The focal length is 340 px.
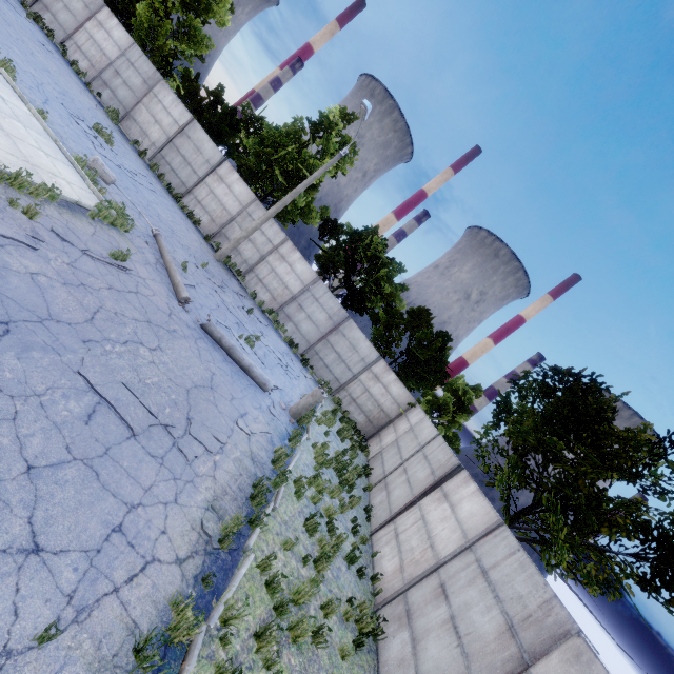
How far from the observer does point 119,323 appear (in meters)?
7.07

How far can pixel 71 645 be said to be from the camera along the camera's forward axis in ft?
10.2

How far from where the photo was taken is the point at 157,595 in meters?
4.10

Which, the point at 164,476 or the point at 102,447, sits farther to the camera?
the point at 164,476

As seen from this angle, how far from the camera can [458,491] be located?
9828 mm

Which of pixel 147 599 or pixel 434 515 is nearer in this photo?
pixel 147 599

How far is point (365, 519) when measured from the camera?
11.4 metres

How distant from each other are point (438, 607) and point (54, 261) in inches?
411

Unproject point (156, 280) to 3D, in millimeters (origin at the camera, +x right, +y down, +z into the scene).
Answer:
(-5364, -1673, 10008)

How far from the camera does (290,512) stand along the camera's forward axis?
25.6 ft

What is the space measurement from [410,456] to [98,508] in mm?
11470

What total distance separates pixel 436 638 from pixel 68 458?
7.10m

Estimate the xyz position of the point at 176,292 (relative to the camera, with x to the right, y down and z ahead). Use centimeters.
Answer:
(-495, -138, 1039)

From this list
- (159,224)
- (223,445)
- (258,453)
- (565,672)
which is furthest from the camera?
(159,224)

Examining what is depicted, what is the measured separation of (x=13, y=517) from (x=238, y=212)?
1860 cm

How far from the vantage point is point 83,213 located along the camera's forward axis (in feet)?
29.4

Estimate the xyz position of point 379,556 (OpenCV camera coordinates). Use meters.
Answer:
(1.23, 6.32, 9.70)

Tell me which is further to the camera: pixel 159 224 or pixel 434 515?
pixel 159 224

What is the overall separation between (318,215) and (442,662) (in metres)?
21.8

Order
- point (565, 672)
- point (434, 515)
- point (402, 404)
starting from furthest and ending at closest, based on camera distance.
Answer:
point (402, 404), point (434, 515), point (565, 672)

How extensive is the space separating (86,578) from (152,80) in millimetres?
25017

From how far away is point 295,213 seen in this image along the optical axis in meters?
22.1

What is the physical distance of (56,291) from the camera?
6.12 metres
